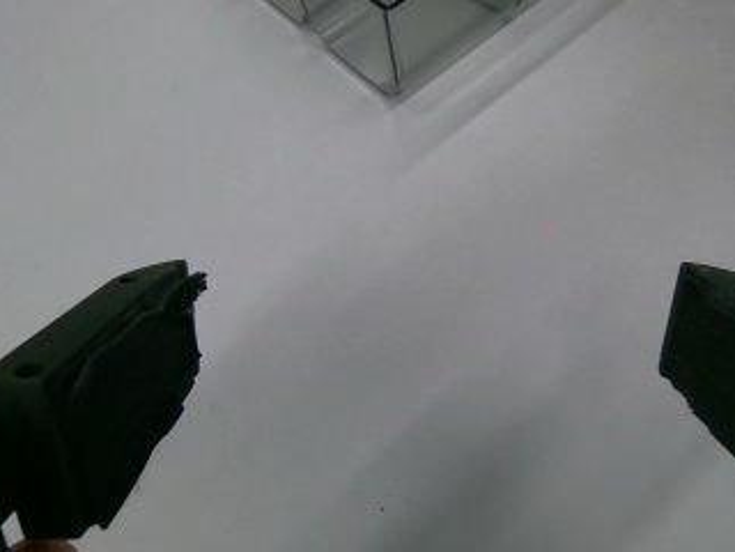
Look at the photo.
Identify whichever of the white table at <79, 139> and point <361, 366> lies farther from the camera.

the white table at <79, 139>

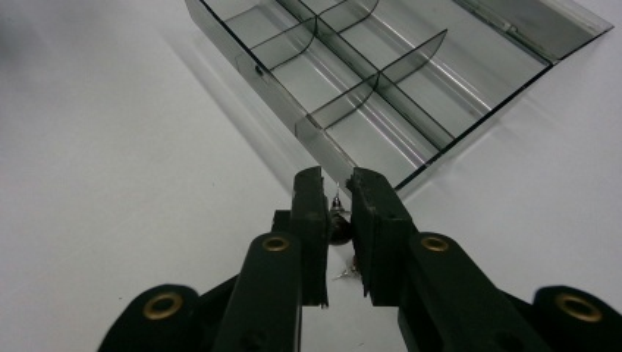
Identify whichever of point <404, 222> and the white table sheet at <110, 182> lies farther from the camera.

the white table sheet at <110, 182>

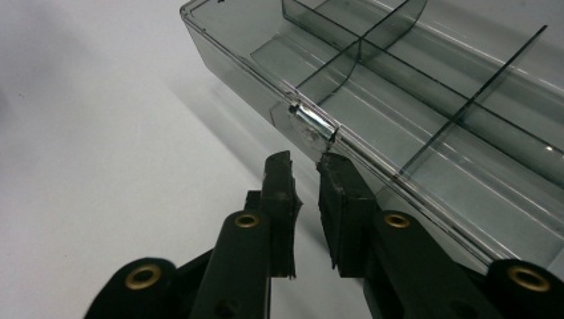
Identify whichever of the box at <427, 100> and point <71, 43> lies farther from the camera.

point <71, 43>

